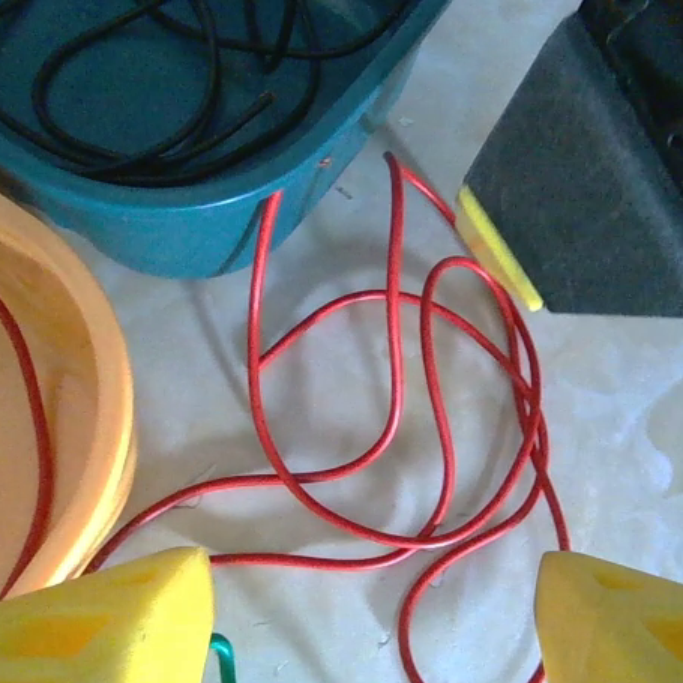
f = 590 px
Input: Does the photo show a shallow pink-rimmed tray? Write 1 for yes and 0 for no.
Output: 0
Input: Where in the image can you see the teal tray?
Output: x=201, y=231
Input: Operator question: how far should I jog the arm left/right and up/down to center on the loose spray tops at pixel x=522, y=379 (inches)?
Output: No loose spray tops visible.
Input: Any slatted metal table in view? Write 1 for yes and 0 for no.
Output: 0
